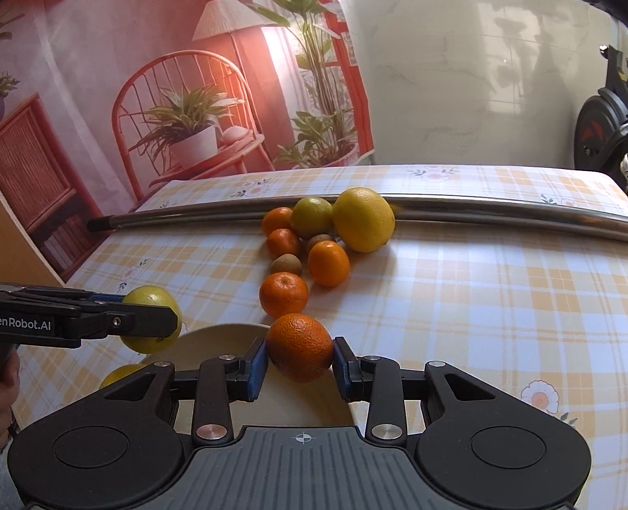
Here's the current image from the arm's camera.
Given point 331,353 and point 534,381, the farther one from the lens is point 534,381.
The range from the camera to point 327,29 is 84.1 cm.
The depth of point 121,157 is 61.9 cm.
Point 424,50 sits 95.9 cm from the camera.
In camera coordinates, point 76,277 has a depth of 41.8 cm.
